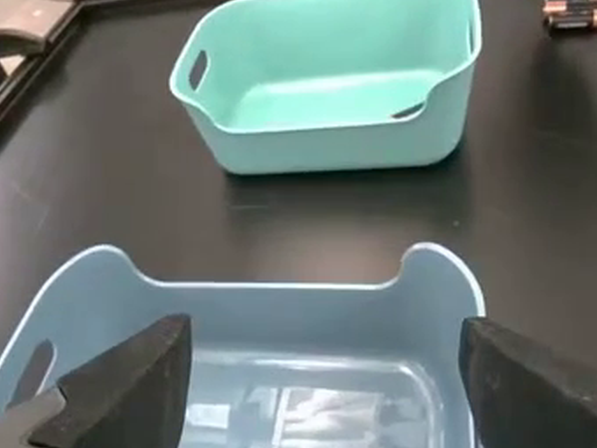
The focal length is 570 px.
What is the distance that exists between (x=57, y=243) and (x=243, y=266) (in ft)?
0.528

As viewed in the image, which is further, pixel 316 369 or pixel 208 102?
pixel 208 102

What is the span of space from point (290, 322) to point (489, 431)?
20.8cm

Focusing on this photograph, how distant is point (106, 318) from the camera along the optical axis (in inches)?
11.96

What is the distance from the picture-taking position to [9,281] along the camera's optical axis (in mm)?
411

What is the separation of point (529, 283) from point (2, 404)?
28.0 centimetres

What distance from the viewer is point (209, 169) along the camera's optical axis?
46.6cm

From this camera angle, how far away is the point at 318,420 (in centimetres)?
28.4

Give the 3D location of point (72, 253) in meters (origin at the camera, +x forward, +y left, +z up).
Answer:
(0.421, 0.171, -0.023)

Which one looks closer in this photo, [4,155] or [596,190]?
[596,190]

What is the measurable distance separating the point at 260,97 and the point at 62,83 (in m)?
0.262

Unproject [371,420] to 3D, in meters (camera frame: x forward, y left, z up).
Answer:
(0.280, -0.036, -0.098)

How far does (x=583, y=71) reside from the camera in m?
0.466

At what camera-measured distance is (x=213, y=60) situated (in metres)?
0.481

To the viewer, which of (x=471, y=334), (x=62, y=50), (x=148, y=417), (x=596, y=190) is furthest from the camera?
(x=62, y=50)

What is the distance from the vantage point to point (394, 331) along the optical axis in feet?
0.951

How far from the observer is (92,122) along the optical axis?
0.562 m

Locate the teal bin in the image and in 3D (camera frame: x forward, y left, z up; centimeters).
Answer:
(334,46), at (50.9, -3.1, 15.6)
